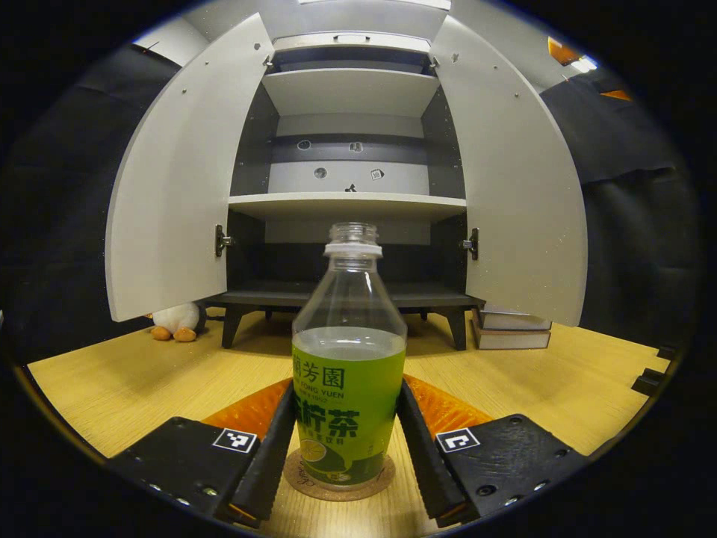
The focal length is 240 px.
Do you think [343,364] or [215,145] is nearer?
[343,364]

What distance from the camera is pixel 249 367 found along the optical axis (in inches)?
12.54

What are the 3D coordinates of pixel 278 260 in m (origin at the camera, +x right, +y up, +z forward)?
(-0.217, 0.027, 0.619)

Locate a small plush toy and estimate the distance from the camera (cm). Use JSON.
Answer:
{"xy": [175, 320], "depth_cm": 37.1}

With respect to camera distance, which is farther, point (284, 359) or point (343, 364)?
point (284, 359)

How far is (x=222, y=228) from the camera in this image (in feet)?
1.121

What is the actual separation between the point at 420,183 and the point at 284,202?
43.3 cm

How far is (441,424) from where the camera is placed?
0.256ft

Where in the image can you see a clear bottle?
(349, 373)

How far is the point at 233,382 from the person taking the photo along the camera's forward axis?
0.264 m

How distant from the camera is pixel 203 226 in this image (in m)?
0.291

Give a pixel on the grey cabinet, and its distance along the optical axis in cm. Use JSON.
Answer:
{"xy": [349, 201], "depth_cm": 40.0}

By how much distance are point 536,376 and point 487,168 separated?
39.3cm

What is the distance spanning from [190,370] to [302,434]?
289 millimetres

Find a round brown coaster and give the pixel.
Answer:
(339, 493)

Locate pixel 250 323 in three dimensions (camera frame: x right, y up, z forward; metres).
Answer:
(-0.267, -0.153, 0.535)

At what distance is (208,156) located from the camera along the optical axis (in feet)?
0.893

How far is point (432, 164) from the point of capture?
590 mm

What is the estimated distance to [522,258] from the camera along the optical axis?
0.257 m

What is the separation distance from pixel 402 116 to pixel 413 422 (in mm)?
854

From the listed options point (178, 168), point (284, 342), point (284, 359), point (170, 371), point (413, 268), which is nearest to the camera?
point (178, 168)
